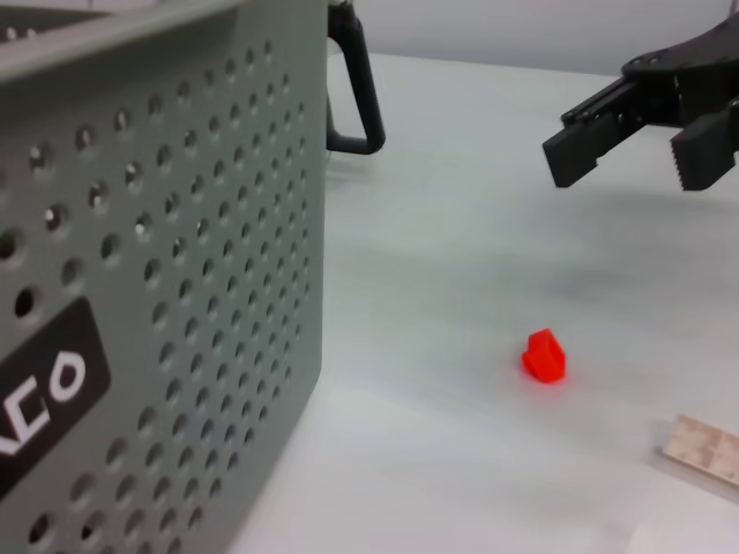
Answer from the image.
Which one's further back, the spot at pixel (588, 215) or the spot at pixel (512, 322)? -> spot at pixel (588, 215)
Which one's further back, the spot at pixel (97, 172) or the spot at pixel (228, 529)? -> spot at pixel (228, 529)
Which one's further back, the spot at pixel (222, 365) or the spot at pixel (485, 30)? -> spot at pixel (485, 30)
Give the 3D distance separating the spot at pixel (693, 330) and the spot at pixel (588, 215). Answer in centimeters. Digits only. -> 12.2
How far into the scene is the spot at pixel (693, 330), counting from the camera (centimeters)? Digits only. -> 32.3
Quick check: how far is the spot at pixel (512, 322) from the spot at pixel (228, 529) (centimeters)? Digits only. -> 17.2
